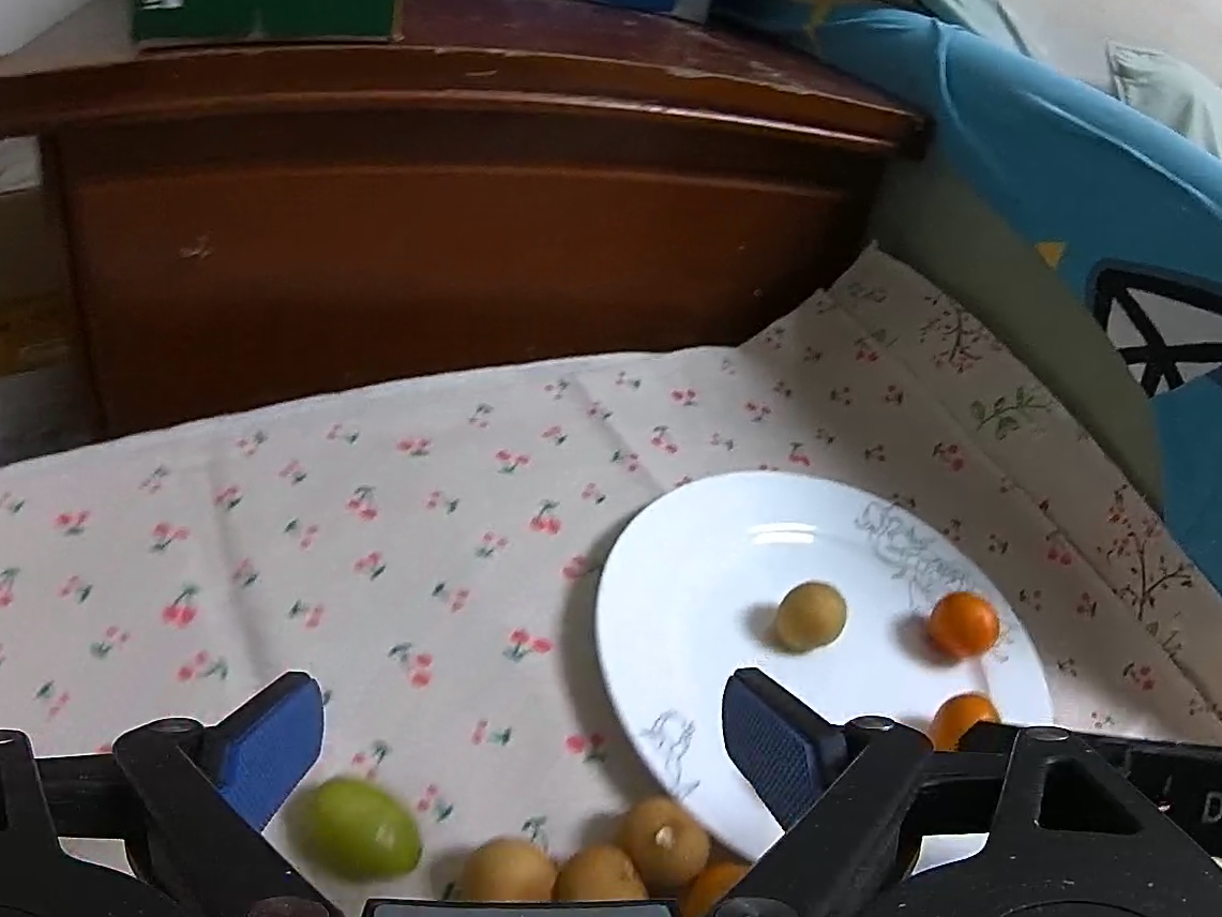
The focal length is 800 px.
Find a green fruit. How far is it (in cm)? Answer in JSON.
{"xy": [363, 826], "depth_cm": 21.1}
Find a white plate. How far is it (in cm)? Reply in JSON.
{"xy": [695, 545], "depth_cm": 33.2}
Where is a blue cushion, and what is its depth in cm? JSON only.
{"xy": [1188, 310], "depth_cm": 26.0}
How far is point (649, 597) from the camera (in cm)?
30.6
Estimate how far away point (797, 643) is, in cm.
29.9
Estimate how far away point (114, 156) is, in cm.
30.1
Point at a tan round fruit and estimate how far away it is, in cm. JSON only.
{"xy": [810, 617], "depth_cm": 29.4}
